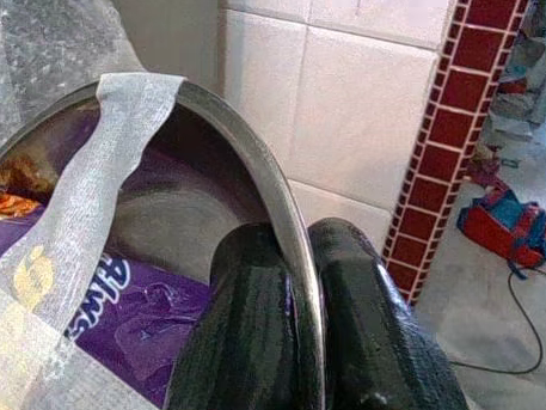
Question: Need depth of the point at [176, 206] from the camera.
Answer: About 5.5 inches.

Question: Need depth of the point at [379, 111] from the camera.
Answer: About 25.3 inches.

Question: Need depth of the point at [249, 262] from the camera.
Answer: About 3.1 inches.

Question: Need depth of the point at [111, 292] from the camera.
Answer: About 4.2 inches.

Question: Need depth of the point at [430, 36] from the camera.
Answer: About 22.5 inches.

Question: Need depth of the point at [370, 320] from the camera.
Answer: About 2.6 inches.

